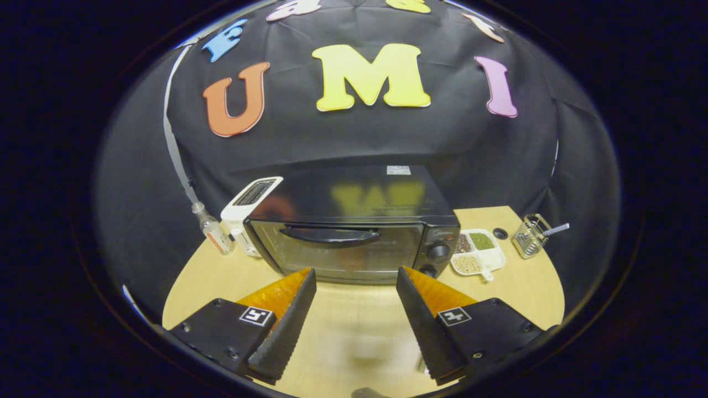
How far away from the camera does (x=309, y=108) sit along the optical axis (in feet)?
1.53

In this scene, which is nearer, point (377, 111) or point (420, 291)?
point (420, 291)

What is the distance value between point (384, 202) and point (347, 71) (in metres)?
0.49

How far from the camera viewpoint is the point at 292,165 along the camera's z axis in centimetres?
55.2

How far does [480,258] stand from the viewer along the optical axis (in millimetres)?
323

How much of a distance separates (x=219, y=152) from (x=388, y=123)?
638 mm

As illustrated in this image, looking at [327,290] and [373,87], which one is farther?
[373,87]

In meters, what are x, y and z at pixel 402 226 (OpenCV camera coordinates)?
(0.054, 0.037, 0.217)

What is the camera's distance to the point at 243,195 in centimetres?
40.3

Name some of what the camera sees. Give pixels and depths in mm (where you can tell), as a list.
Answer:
- small clear bottle [213, 229]
- small dark disc [500, 233]: 390 mm
- wire basket [531, 235]
- black toaster oven [354, 221]: 225 mm
- wooden table [359, 326]: 240 mm
- curved black handle [331, 236]: 218 mm

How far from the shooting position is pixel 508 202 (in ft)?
1.96

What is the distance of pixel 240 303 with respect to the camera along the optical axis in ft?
0.23

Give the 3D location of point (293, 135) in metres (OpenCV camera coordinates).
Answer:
(-0.210, -0.242, 0.508)

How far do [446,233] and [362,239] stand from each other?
110mm

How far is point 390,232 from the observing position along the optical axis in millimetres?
224

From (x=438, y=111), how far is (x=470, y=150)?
0.628ft

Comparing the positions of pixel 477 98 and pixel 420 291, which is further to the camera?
pixel 477 98

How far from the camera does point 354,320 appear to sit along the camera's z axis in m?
0.25
